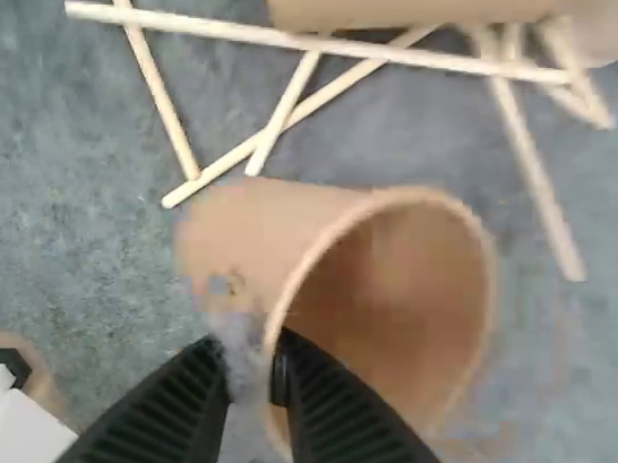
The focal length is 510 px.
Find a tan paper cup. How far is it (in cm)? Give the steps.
Pixel: (380, 275)
Opposite edges: (182, 223), (488, 334)
Apparent size = √((488 − 182)² + (334 − 223)²) = 326 px
Physical size ≈ 12.7 cm
Distance from the camera = focal length × physical size / apparent size = 510 × 12.7 / 326 = 19.9 cm
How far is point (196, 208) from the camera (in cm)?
21.3
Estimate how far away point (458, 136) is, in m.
0.224
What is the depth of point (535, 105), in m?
0.225
